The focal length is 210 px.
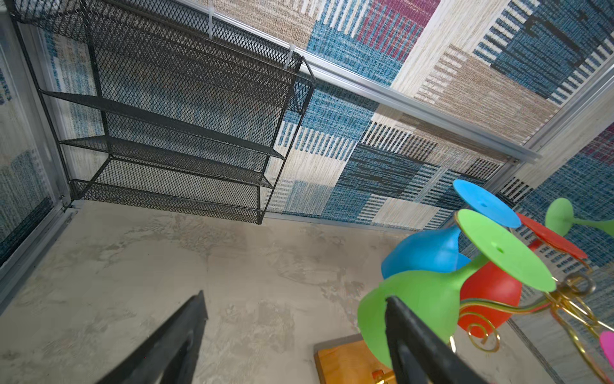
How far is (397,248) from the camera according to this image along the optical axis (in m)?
0.334

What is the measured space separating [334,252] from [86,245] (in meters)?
0.536

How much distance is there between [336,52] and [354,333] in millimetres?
538

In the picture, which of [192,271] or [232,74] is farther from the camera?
[192,271]

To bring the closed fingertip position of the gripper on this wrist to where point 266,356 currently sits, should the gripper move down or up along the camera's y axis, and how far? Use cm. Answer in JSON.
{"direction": "down", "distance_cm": 21.9}

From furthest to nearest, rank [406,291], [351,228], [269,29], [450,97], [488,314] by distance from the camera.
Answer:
[351,228] > [450,97] > [269,29] > [488,314] > [406,291]

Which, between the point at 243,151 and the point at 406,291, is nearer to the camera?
the point at 406,291

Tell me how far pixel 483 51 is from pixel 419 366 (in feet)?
2.105

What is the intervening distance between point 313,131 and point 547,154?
72.8 centimetres

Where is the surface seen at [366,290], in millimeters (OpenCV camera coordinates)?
(178, 245, 537)

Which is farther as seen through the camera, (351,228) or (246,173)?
(351,228)

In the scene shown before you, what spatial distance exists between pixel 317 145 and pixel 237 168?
209 millimetres

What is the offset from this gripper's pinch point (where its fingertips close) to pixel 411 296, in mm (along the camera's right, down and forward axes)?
(120, 55, 126)

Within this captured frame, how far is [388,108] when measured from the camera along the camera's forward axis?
0.528 metres

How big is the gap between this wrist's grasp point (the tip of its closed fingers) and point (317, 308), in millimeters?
416

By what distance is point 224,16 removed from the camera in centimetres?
34.1

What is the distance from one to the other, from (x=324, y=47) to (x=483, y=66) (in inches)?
15.26

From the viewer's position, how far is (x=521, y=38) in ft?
1.545

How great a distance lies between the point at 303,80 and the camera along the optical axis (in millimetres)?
417

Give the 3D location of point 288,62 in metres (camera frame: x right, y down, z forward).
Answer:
(-0.010, -0.204, 0.380)

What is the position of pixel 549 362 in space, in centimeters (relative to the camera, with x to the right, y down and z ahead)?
(70.4, 45.3, 59.5)

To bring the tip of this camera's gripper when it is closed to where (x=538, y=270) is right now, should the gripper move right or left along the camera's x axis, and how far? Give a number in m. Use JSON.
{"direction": "right", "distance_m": 0.193}

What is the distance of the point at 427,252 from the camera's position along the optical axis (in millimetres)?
296

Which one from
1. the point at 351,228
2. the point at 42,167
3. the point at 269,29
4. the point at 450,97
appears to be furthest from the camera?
the point at 351,228

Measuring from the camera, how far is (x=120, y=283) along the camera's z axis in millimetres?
368

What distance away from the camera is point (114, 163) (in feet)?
1.466

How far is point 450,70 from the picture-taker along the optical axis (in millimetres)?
491
